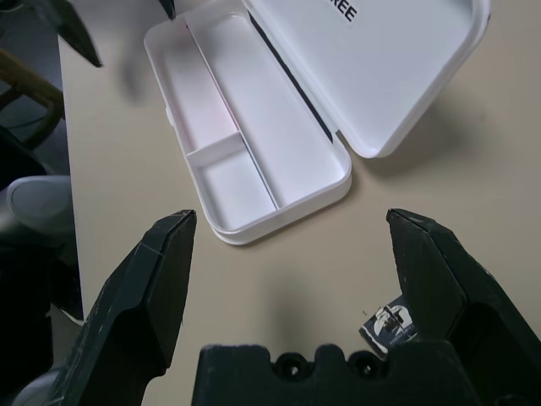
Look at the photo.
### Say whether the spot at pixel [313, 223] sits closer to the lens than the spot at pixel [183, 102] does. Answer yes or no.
yes

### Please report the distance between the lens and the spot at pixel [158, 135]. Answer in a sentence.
From the viewpoint of this photo, the spot at pixel [158, 135] is 23.7 centimetres away.

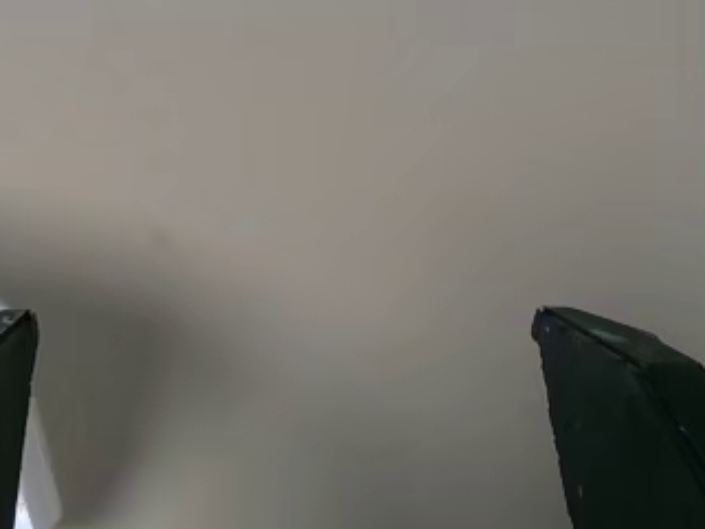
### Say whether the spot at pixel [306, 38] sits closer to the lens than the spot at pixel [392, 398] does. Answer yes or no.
no

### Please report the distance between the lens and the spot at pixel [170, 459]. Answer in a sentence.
From the viewpoint of this photo, the spot at pixel [170, 459] is 19.7 centimetres away.

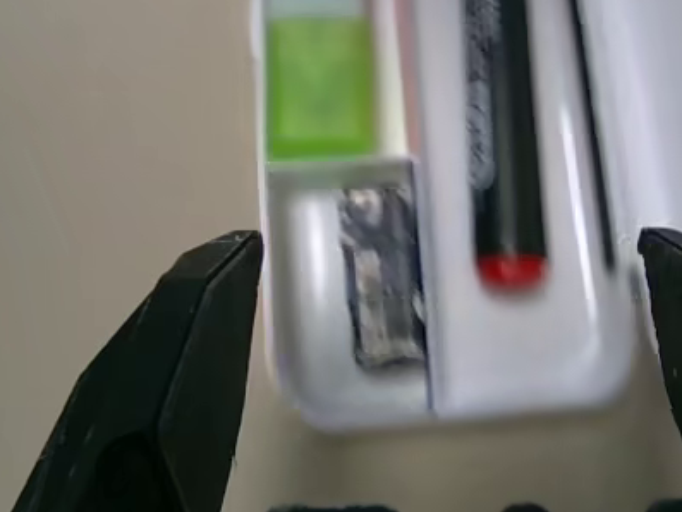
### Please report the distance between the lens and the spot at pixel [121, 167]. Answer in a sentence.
From the viewpoint of this photo, the spot at pixel [121, 167] is 17.8 centimetres away.

